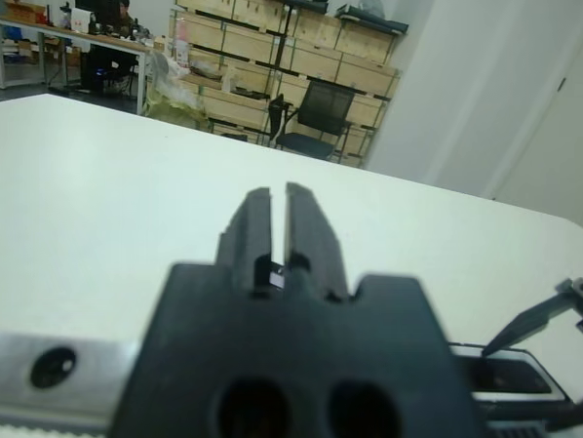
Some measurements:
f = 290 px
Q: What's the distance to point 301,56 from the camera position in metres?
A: 2.67m
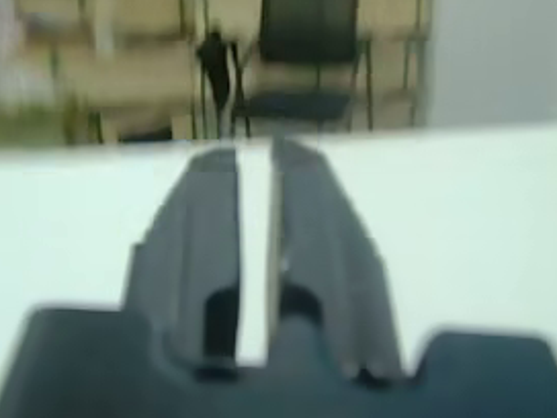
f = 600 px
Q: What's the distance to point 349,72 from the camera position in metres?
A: 2.66m
